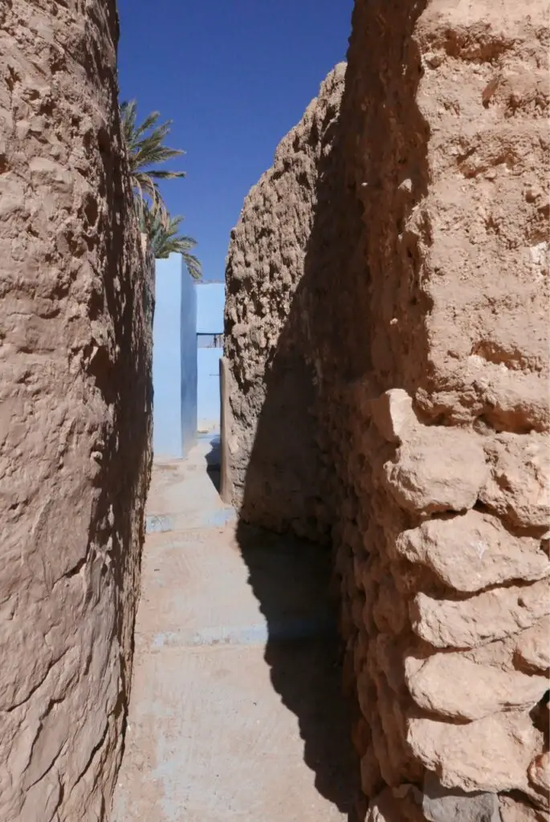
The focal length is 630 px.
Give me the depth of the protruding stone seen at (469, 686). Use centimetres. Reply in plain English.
Measured from the camera, the protruding stone seen at (469, 686) is 164cm away.
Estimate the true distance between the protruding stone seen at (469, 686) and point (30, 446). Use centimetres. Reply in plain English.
The estimated distance from point (30, 446) to the protruding stone seen at (469, 686) is 129cm.
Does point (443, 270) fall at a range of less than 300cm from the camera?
Yes
